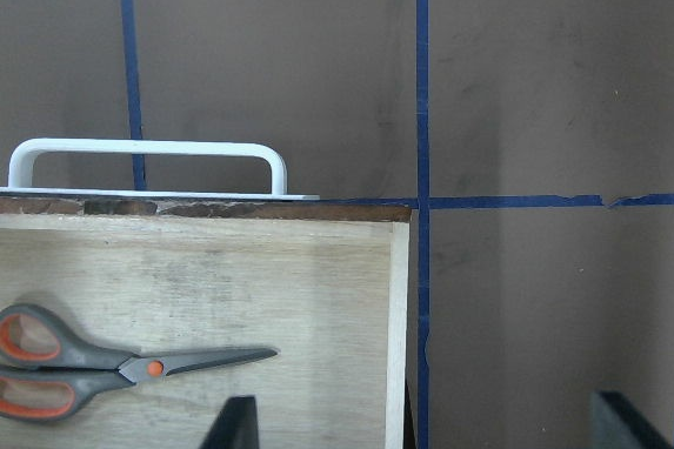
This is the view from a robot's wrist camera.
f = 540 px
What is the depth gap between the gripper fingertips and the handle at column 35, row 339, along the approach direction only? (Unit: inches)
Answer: About 7.6 inches
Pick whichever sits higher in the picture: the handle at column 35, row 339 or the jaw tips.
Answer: The handle at column 35, row 339
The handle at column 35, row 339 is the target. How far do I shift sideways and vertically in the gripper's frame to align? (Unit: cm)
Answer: Left: 23.8 centimetres, then down: 4.8 centimetres
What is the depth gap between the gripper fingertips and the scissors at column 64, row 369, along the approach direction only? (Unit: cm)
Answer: About 19.3 centimetres
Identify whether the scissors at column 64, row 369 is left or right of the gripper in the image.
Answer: Left
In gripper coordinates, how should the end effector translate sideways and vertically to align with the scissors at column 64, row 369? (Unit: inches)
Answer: Left: 8.7 inches, then down: 2.7 inches
